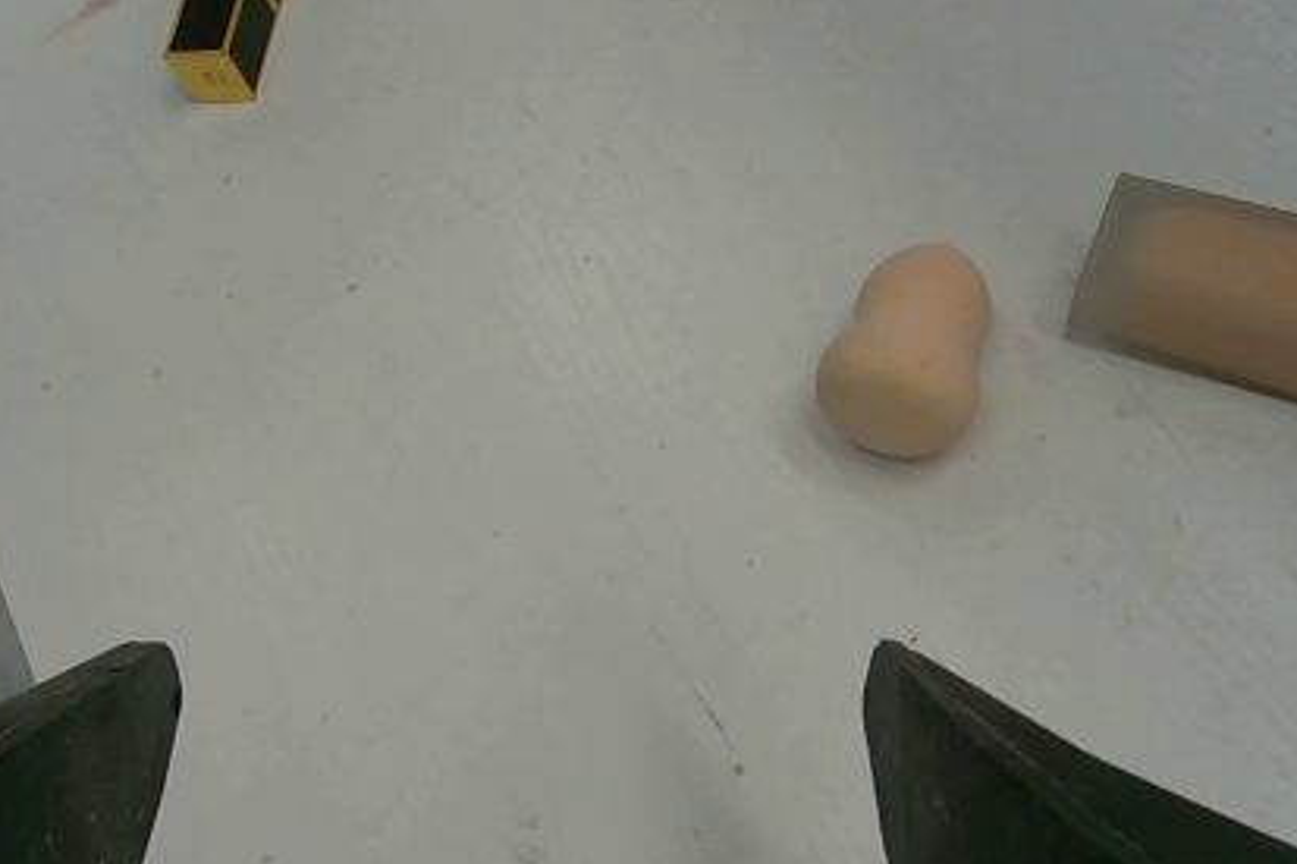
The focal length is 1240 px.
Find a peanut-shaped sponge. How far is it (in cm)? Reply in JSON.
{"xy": [899, 353], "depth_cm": 28.8}
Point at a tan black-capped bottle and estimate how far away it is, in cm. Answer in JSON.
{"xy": [1245, 290], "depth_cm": 28.0}
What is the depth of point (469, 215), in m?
0.372
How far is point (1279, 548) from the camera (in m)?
0.288
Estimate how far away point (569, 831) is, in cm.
30.0
